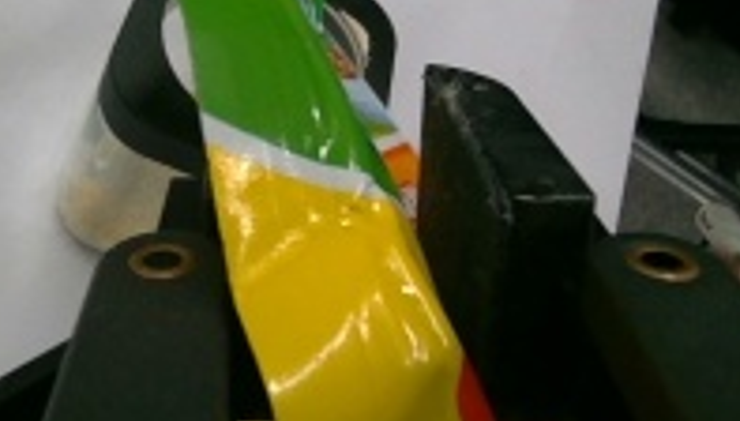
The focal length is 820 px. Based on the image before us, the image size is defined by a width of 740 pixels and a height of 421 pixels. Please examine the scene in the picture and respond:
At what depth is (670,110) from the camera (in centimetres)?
148.7

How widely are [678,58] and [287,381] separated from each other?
1.625 m

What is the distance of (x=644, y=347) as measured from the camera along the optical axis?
6.9 cm

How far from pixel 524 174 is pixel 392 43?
15.6 centimetres

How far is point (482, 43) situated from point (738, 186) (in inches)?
49.59

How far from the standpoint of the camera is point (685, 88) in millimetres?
1532

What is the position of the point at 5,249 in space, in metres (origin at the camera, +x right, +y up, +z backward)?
(-0.111, -0.012, -0.239)

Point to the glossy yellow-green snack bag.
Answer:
(309, 238)

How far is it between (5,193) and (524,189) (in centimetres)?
20.9

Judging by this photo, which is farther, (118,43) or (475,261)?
(118,43)

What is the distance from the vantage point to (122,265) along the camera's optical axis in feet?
0.247

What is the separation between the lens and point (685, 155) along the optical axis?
1.475 m

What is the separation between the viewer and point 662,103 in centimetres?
149.1

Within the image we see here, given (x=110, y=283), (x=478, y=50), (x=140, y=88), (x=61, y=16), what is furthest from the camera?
(x=478, y=50)

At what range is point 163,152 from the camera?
193 mm

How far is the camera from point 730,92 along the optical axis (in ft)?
5.175

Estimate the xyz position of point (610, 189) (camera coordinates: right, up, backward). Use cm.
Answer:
(10.6, 1.0, -37.8)

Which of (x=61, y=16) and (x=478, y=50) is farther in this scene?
(x=478, y=50)
